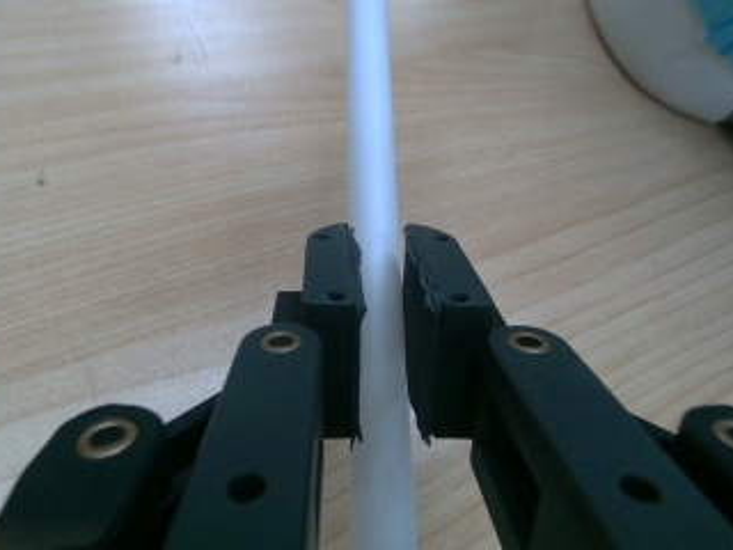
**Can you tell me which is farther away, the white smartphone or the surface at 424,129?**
I can't find the white smartphone in this picture.

**Tell me if the surface at 177,397 is nearer to the camera than 8 cm.**
no

**How much distance lies between the surface at 495,399 and the surface at 445,512, point to point?**
7.5 cm

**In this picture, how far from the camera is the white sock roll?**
This photo doesn't show any white sock roll.

